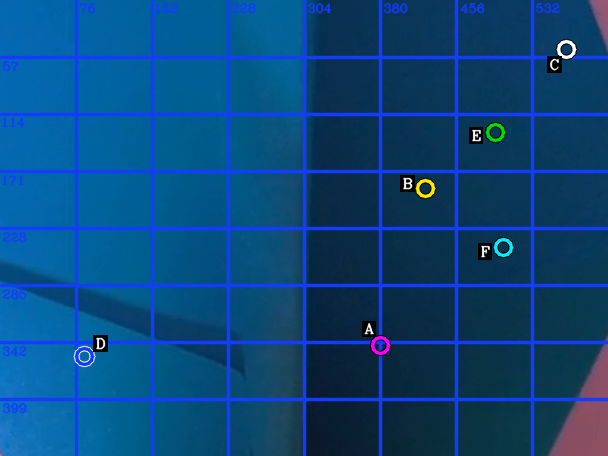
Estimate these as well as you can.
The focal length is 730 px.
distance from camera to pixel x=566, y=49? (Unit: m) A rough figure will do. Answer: 0.09 m
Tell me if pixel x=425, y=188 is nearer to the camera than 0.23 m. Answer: yep
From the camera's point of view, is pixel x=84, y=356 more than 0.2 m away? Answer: nope
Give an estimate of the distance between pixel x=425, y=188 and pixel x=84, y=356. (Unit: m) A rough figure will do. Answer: 0.05 m
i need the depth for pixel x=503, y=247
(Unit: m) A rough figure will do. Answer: 0.09 m
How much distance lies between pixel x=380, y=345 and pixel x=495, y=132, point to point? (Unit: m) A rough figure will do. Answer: 0.03 m
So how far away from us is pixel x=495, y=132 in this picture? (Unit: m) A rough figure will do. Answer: 0.09 m
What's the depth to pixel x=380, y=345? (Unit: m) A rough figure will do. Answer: 0.09 m
